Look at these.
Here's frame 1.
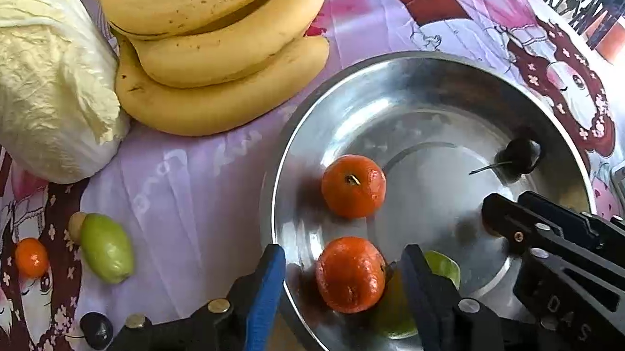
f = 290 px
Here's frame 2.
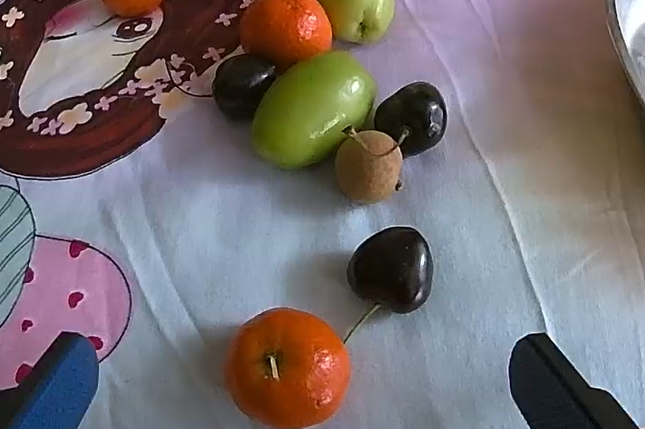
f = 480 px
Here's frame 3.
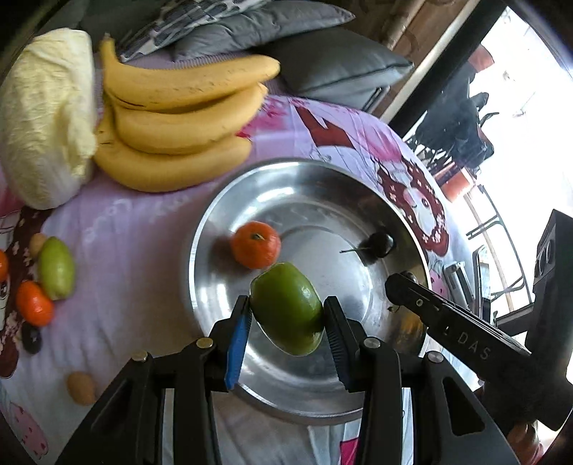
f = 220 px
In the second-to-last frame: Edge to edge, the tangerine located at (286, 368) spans 0.038 metres.
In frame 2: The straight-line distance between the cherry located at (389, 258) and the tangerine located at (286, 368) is 0.049 metres.
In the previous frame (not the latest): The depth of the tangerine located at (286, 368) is 0.131 metres.
